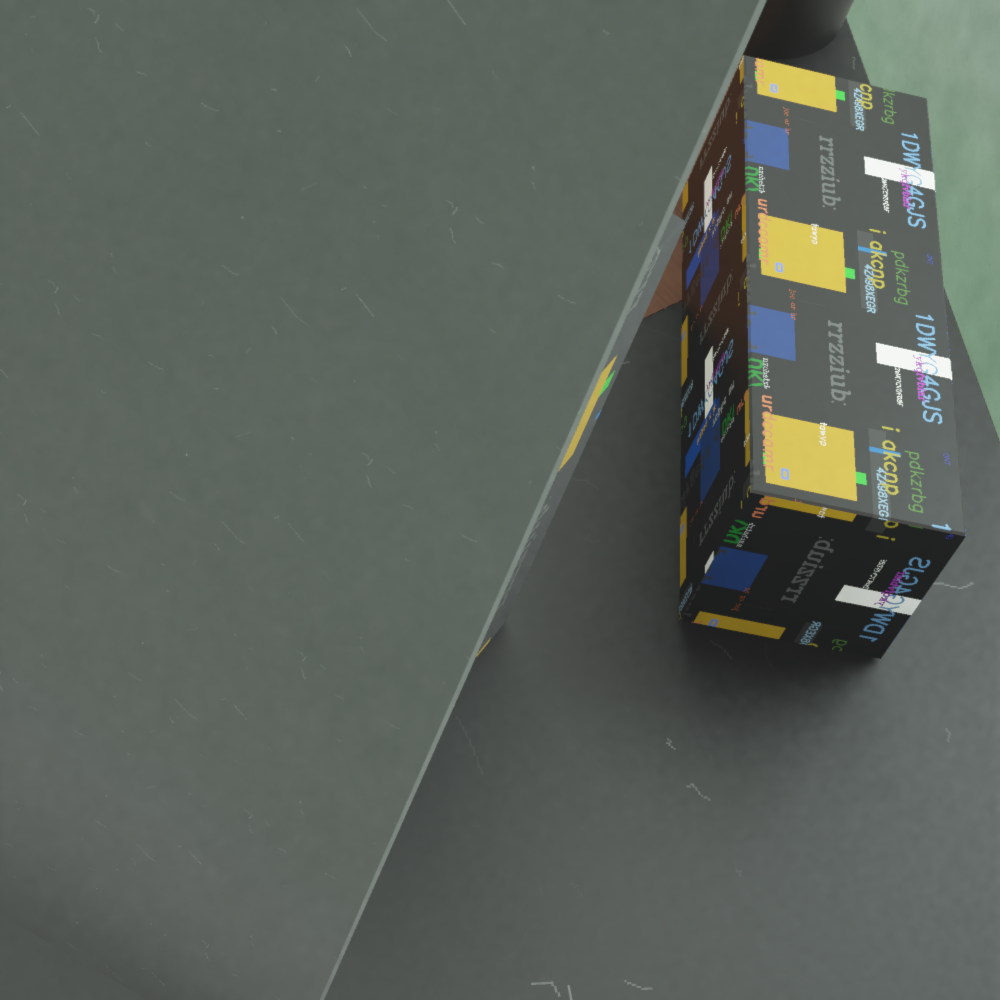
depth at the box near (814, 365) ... 75.8 cm.
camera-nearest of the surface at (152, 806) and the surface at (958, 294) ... The surface at (152, 806).
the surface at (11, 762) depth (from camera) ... 52.0 cm.
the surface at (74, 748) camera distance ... 50.3 cm.
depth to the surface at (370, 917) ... 68.1 cm.
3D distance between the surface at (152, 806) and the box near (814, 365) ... 32.9 cm.
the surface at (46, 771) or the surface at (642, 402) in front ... The surface at (46, 771).
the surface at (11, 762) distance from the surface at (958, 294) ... 117.6 cm.
